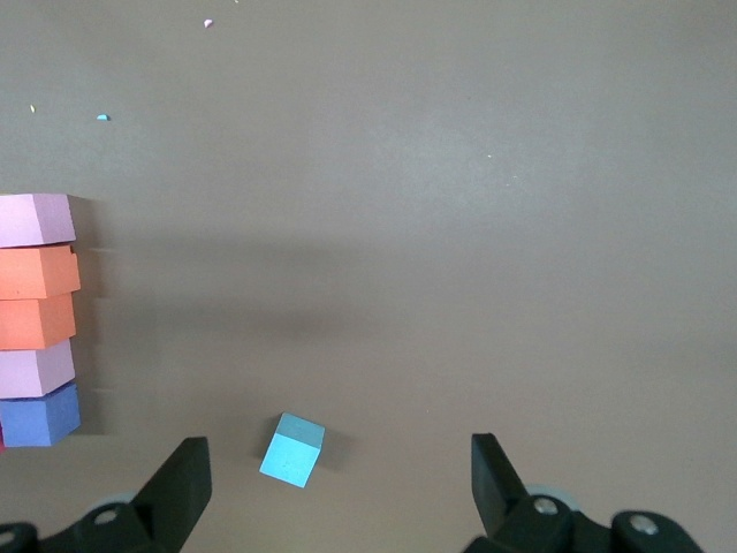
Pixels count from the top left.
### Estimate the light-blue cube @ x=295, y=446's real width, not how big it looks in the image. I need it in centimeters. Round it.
6 cm.

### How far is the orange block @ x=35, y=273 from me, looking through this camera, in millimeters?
516 mm.

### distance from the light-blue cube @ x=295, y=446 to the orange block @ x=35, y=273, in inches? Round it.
15 in.

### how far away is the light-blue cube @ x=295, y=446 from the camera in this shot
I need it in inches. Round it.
22 in.

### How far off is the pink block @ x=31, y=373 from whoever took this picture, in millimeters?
535 mm.

